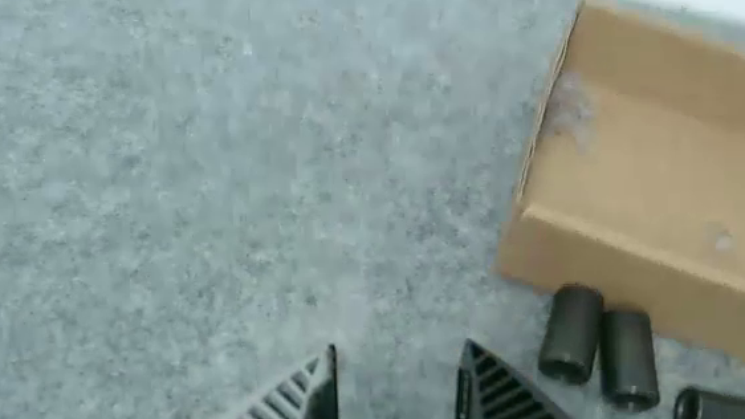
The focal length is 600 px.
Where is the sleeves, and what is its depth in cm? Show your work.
Position in the image: (603, 344)
Edge pixels: (623, 308), (632, 411)
Apparent span = √((632 - 623)² + (411 - 308)²) = 103 px
Real span ≈ 3.4 cm
Distance = focal length · real span / apparent span = 600 · 3.4 / 103 = 19.8 cm
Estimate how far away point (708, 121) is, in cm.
27.2
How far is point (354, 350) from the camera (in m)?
0.197
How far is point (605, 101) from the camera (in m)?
0.270
